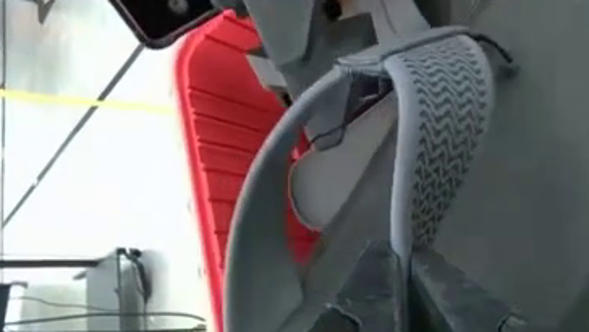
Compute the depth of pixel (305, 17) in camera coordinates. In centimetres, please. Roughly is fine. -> About 18 centimetres.
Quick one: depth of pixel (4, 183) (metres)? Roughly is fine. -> It's about 5.38 metres away.
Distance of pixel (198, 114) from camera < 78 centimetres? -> Yes
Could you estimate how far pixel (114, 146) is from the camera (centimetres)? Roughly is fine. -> Approximately 357 centimetres.
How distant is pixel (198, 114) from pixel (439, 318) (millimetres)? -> Looks like 504 millimetres.
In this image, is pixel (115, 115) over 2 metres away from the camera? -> Yes
